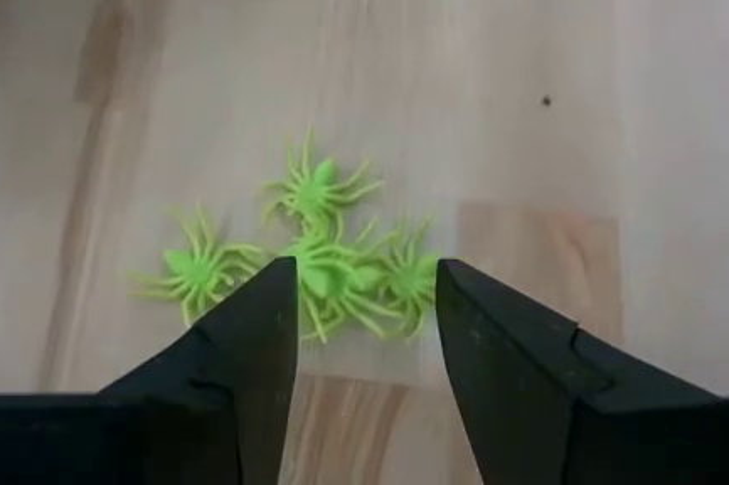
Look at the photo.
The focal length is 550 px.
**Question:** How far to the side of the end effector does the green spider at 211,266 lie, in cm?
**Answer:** 3.8 left

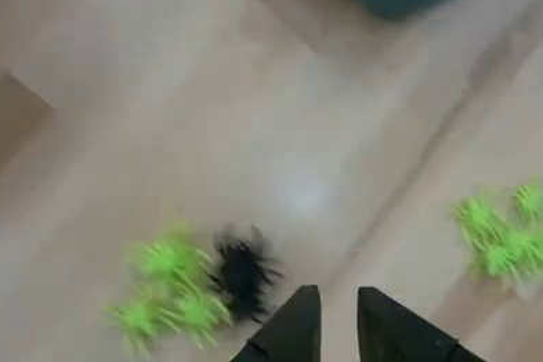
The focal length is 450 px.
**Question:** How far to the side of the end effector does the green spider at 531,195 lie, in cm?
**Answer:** 11.5 right

